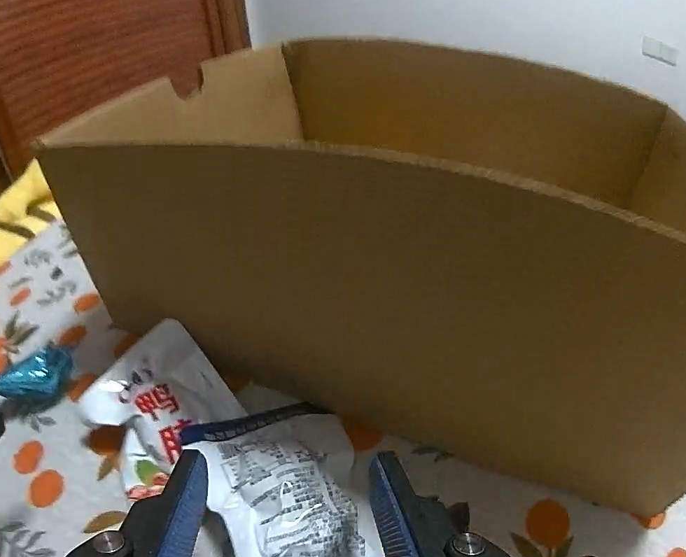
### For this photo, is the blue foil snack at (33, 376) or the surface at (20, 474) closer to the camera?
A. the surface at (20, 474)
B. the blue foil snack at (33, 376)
A. the surface at (20, 474)

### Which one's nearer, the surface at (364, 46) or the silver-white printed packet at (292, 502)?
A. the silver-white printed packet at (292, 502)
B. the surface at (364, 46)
A. the silver-white printed packet at (292, 502)

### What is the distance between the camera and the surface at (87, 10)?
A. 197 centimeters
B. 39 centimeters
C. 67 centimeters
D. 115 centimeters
C. 67 centimeters

